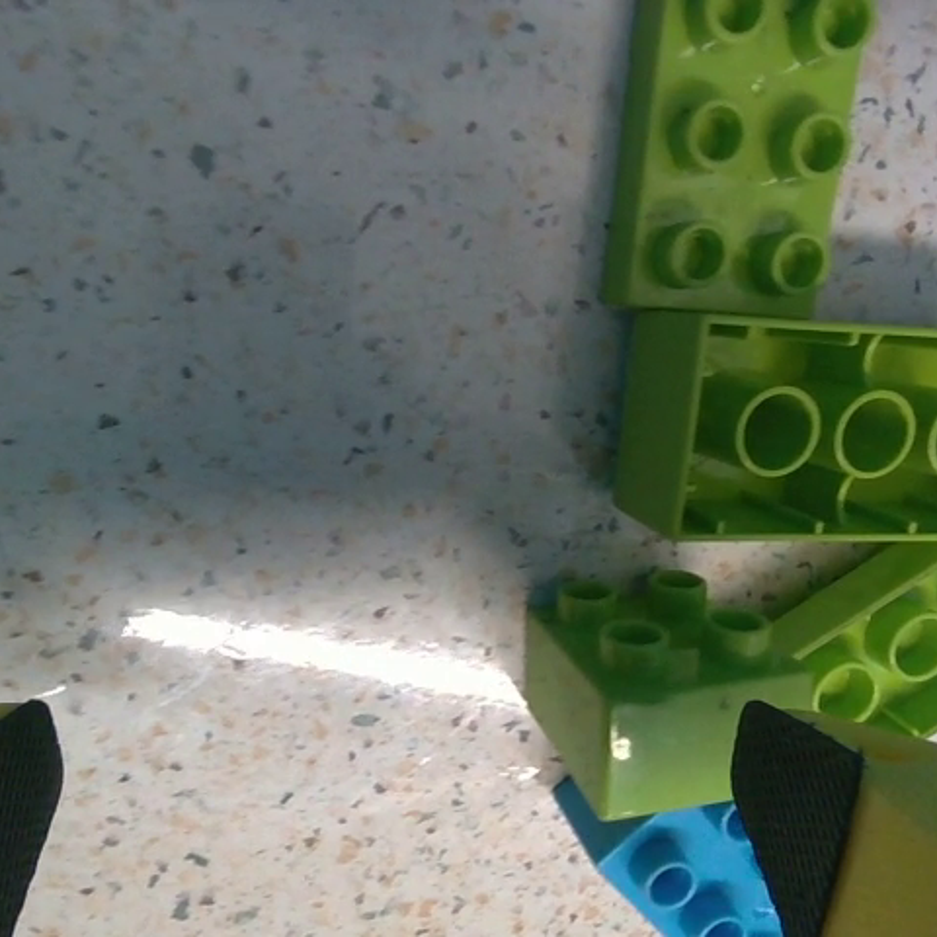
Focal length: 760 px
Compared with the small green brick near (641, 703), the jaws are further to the left in the image.
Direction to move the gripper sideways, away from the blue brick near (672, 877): left.
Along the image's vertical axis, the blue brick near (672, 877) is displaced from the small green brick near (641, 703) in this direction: down.
